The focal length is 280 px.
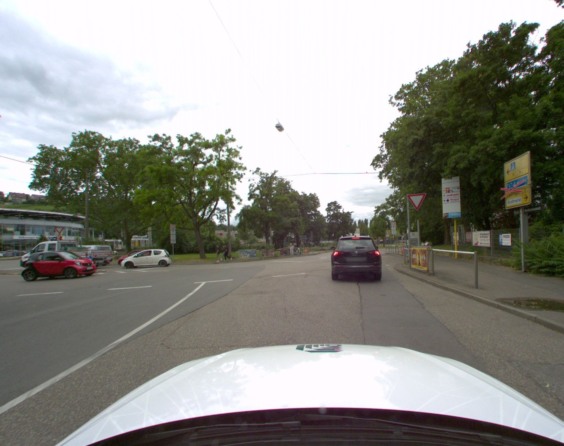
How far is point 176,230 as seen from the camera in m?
32.0

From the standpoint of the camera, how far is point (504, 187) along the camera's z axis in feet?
32.4

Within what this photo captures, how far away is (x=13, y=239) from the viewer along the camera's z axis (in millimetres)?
88313

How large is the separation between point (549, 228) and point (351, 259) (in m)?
6.86

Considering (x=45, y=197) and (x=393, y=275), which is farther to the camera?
(x=45, y=197)

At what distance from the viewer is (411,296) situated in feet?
21.6

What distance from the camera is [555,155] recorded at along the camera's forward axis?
1186 cm

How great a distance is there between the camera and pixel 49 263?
53.8 feet

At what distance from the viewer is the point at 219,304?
6873mm

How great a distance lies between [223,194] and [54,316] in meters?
24.8

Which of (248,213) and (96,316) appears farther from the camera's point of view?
(248,213)

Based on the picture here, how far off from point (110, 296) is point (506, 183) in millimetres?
14480

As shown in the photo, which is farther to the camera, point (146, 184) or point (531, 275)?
point (146, 184)

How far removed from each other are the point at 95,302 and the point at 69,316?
176 cm

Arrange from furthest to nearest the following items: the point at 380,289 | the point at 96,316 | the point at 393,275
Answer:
the point at 393,275
the point at 380,289
the point at 96,316

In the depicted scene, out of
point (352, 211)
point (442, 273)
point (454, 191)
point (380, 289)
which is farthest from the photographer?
point (352, 211)

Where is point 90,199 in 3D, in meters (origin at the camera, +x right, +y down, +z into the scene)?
(-25.10, -2.95, 40.88)

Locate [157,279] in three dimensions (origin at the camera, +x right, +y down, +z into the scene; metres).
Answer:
(-5.67, 2.59, 13.59)

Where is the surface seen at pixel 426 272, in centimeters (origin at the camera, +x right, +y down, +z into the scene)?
(546, 183, 979)

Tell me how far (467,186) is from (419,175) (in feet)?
9.98

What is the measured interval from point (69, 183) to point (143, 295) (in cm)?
5023

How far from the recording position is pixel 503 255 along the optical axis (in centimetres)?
1169

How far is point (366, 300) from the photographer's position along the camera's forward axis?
20.6 feet
